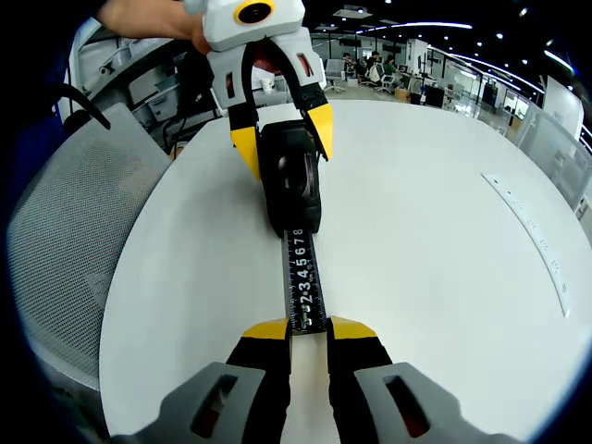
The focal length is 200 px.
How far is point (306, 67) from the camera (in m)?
0.127
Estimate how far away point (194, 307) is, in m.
0.135
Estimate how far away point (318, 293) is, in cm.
12.6
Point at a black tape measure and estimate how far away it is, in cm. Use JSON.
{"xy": [305, 293], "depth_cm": 12.6}
